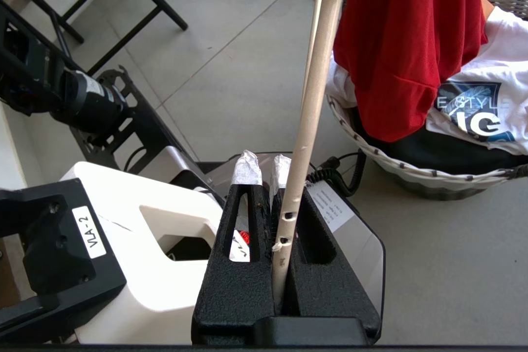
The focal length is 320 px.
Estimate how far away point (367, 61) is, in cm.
41.3
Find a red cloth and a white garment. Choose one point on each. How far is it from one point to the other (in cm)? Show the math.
Red cloth: at (407, 40), depth ≈ 35.4 cm
White garment: at (490, 110), depth ≈ 46.5 cm
Offset across the image ≈ 19.1 cm
Depth offset = 46.5 − 35.4 = 11.1 cm
Total distance = √(offset across the image² + depth offset²) = √(19.1² + 11.1²) = 22.1 cm
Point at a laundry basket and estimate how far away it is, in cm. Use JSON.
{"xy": [440, 185], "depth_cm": 50.0}
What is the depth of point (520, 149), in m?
0.43
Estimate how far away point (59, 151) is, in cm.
132.1
